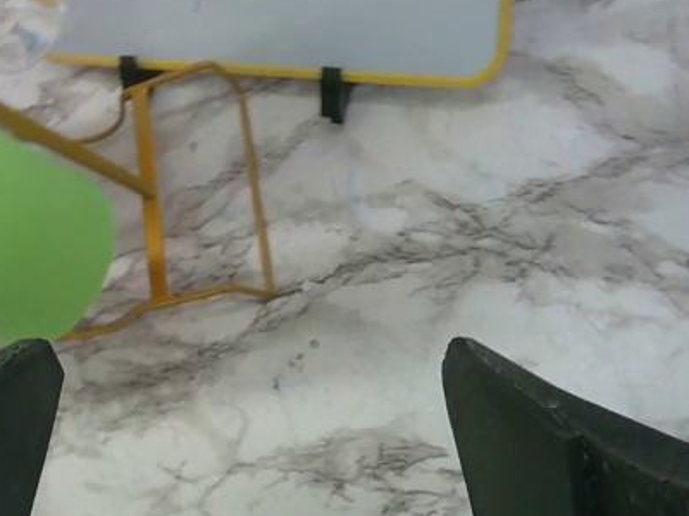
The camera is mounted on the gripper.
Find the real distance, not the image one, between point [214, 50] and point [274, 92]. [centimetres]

5.0

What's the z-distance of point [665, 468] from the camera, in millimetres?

79

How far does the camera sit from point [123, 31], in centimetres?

45.1

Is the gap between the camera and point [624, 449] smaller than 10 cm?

yes

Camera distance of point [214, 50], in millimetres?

438

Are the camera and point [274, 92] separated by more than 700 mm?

no

